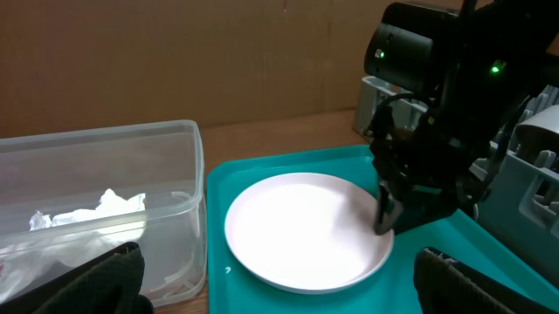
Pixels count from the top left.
Only counting the approach direction, the plate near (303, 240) is forward of the fingertip plane by 0.175 metres.
With respect to the gripper tips, the lateral displacement of the plate is 0.026 metres to the right.
